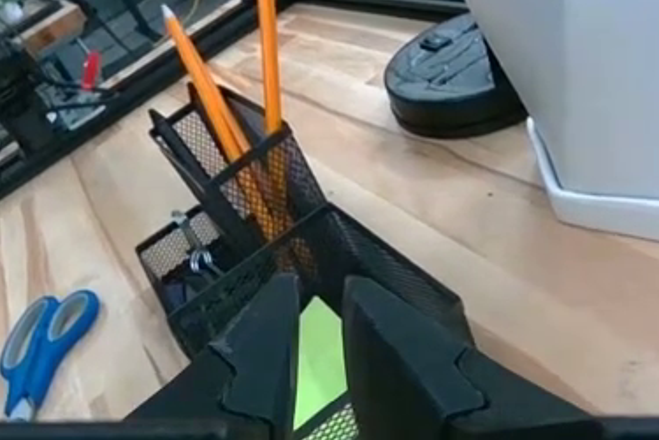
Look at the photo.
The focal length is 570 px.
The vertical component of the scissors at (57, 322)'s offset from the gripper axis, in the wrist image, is 166 mm down.
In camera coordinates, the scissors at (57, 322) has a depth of 410 mm.
